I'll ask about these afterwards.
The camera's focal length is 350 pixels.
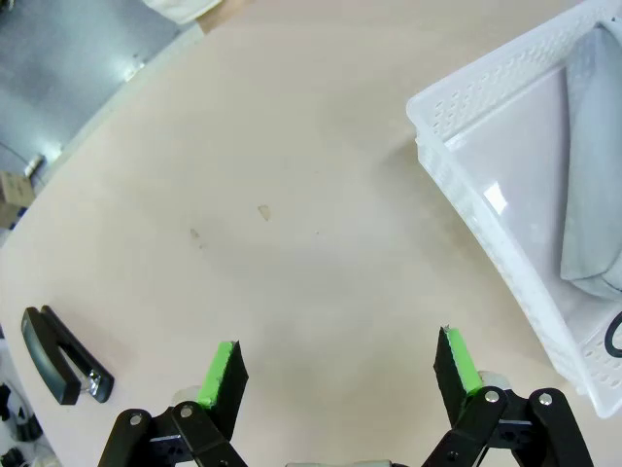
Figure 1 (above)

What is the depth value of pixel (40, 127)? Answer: 144.3 cm
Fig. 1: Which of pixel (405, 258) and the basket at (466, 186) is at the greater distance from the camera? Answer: pixel (405, 258)
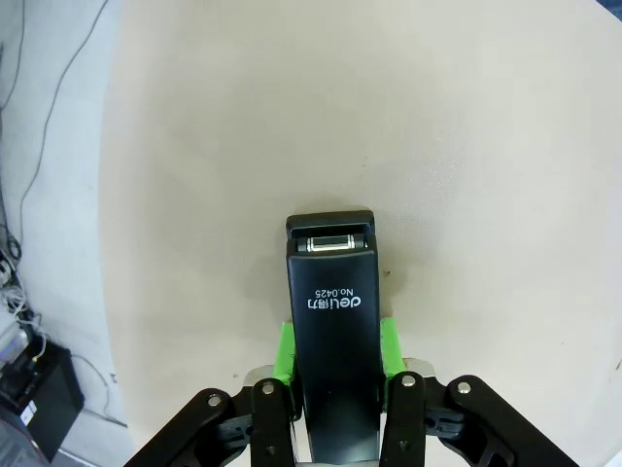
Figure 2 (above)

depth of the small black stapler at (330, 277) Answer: 10.4 cm
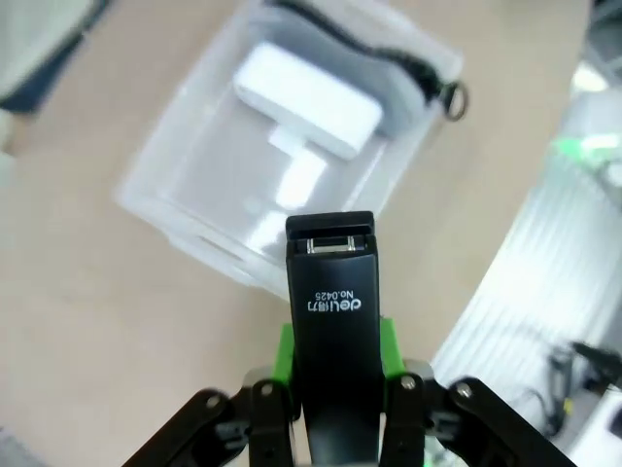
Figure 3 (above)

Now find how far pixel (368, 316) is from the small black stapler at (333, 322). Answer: 1.1 cm
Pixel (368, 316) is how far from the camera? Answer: 10.7 cm
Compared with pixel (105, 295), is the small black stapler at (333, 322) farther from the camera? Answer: no
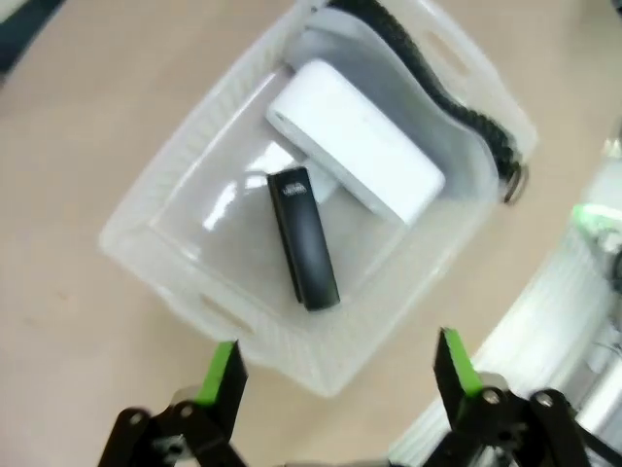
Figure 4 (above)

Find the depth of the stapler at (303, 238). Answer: 26.4 cm
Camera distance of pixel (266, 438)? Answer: 34.4 cm
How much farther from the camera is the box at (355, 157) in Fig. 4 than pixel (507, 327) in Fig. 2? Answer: 7.7 cm
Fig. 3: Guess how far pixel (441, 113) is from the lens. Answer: 37.4 cm
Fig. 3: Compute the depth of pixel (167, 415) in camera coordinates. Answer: 37.6 cm
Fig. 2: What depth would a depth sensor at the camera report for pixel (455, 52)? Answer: 10.8 cm
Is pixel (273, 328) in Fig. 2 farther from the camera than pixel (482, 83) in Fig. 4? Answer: no
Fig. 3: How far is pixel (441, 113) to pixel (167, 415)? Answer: 49.3 cm
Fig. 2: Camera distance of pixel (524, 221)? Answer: 13.1 cm
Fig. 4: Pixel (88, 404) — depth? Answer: 29.9 cm
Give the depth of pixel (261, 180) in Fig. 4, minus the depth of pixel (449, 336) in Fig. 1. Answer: 17.2 cm
